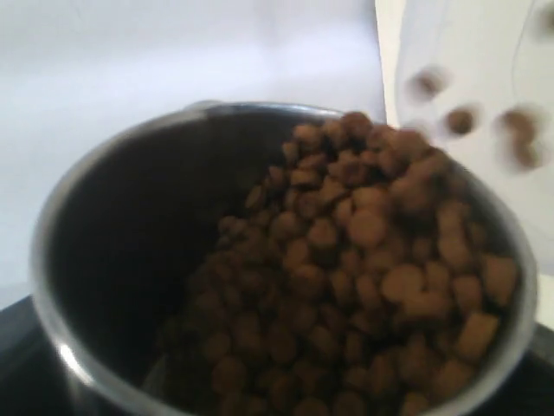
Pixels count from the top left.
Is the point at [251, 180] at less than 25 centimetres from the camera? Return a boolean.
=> true
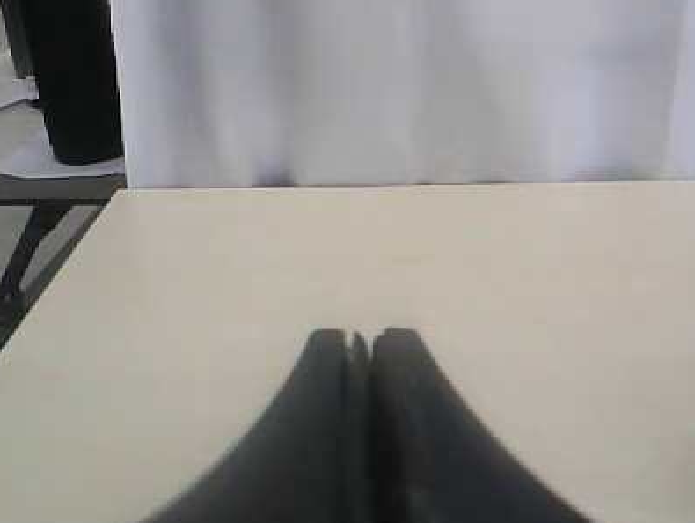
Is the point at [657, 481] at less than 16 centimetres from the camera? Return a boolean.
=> false
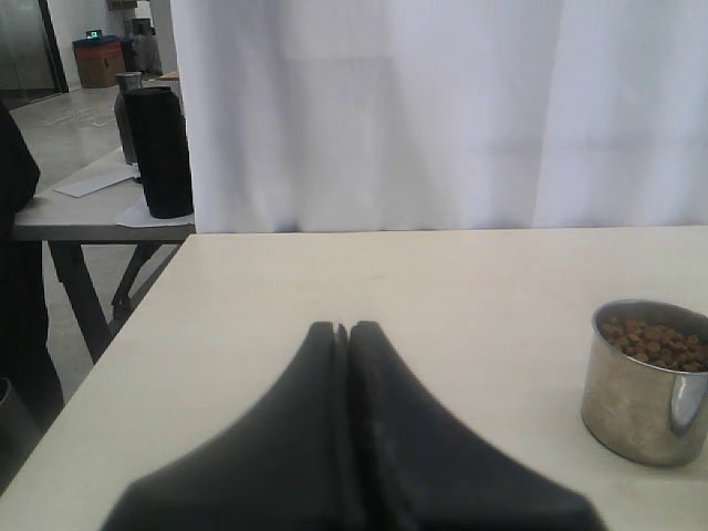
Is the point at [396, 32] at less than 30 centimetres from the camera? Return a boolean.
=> false
